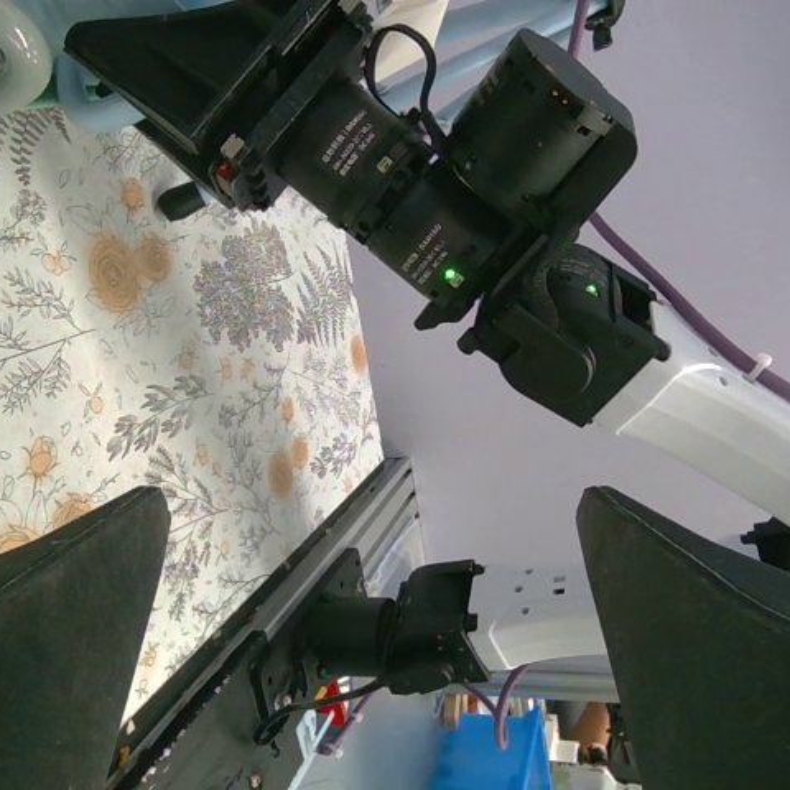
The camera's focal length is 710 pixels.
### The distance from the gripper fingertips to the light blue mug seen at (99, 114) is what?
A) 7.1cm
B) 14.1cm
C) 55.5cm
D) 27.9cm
D

